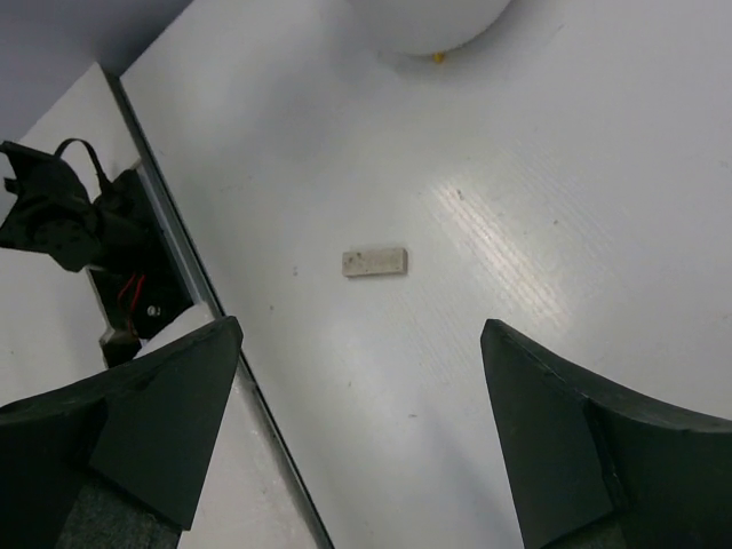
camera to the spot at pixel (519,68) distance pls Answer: 0.364 m.
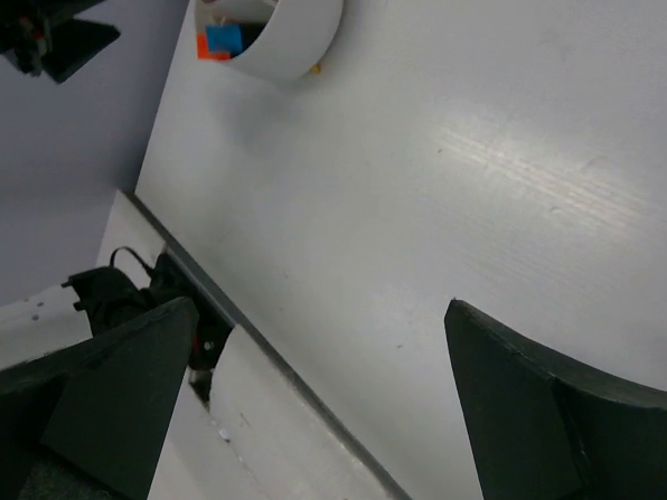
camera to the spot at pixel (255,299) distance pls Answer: 0.538 m.
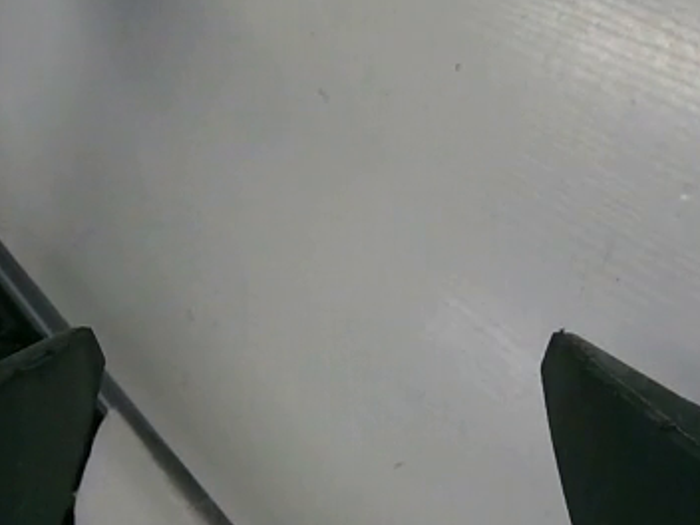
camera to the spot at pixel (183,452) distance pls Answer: 0.470 m.
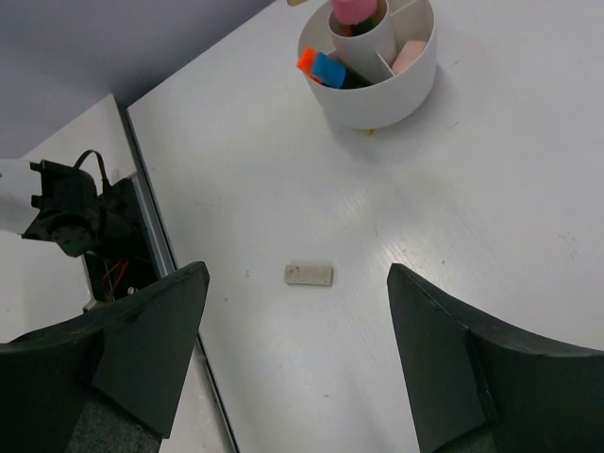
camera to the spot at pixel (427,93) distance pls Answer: 0.418 m.
